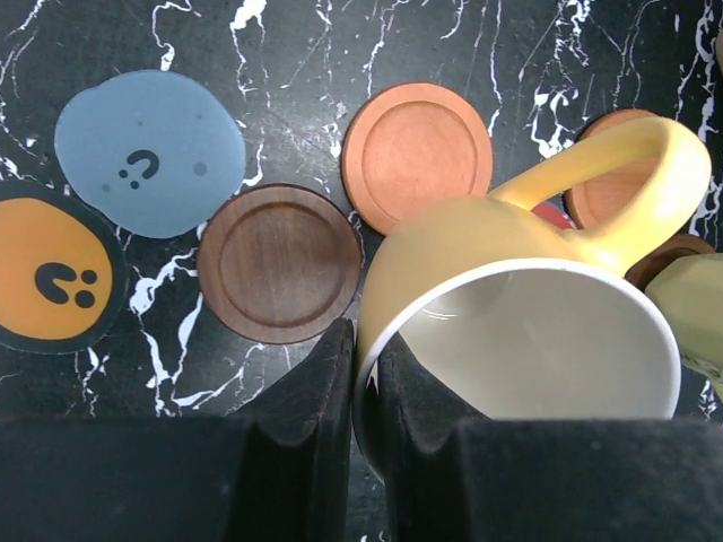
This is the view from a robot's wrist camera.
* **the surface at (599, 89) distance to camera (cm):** 30.3
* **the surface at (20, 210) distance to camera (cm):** 24.5
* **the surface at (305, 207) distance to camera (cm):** 26.9
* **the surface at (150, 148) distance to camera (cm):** 25.3
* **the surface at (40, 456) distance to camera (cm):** 3.3
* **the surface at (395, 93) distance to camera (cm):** 26.9
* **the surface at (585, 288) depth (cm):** 13.8
